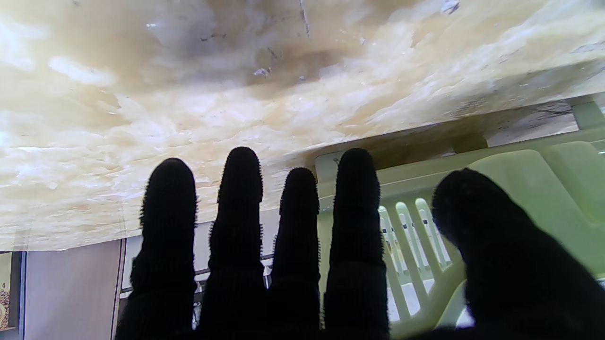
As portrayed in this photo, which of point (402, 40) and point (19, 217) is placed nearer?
point (402, 40)

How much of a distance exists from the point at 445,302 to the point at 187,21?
26.9cm

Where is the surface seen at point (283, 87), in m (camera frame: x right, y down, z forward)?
(-0.005, -0.051, 0.162)

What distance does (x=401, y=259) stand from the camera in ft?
0.775

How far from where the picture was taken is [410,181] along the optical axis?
255mm

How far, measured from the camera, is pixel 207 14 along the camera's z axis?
105mm

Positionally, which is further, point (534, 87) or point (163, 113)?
point (534, 87)

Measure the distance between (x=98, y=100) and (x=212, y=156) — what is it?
112mm

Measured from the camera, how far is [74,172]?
22.4 cm

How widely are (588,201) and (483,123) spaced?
0.143m

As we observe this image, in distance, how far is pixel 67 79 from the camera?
4.85 inches

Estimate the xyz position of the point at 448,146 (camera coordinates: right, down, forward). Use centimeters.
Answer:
(22.5, -3.3, 37.0)

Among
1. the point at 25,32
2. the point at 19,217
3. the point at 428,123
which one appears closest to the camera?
the point at 25,32

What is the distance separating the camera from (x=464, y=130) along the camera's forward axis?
0.311 metres

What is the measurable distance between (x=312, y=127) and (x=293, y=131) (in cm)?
1.7

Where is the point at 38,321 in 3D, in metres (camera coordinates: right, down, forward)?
(-0.542, 0.326, 0.537)

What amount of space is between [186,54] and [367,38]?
92mm

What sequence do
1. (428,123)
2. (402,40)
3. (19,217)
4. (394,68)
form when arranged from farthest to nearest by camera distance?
(19,217) → (428,123) → (394,68) → (402,40)

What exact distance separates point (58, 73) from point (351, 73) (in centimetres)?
15.3

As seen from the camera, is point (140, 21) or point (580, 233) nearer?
point (140, 21)

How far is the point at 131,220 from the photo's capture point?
442 mm

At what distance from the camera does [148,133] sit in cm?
18.5

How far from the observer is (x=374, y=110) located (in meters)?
0.215
